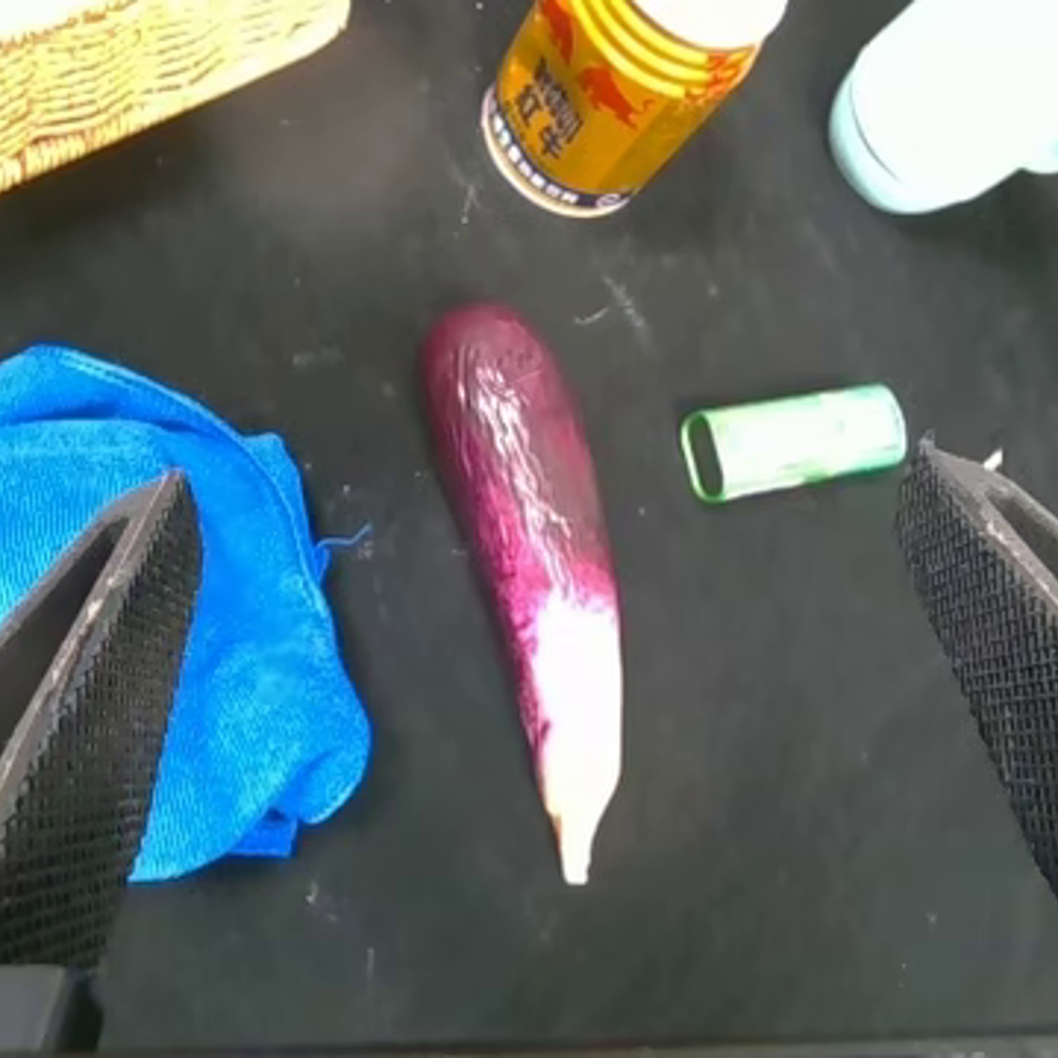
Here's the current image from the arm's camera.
(1) How wide do my fingers need to spread to hold the eggplant?
Solution: The eggplant is roughly 3.5 centimetres across.
(2) Now find how far the eggplant @ (536, 559) is from the yellow can @ (612, 86).
Solution: The yellow can and the eggplant are 14.3 centimetres apart.
(3) How long is it, the eggplant?
Solution: In real life, the eggplant is about 14.9 centimetres long.
(4) What's the range from the camera to the yellow can?
Solution: In camera coordinates, the yellow can has a depth of 28.2 centimetres.
(5) What distance separates the eggplant from the camera?
Solution: The photo places the eggplant at a depth of 26.9 centimetres.
